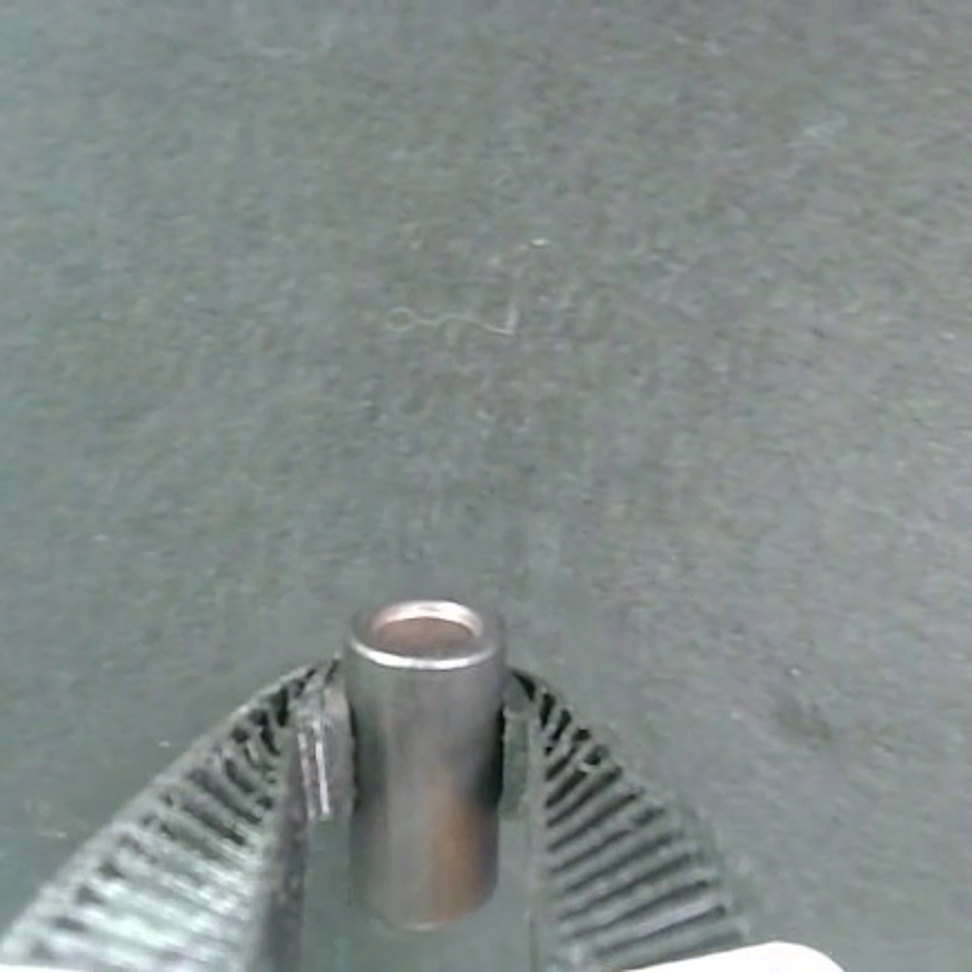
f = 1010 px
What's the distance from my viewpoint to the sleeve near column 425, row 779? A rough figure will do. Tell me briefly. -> In this image, the depth of the sleeve near column 425, row 779 is roughly 12 cm.
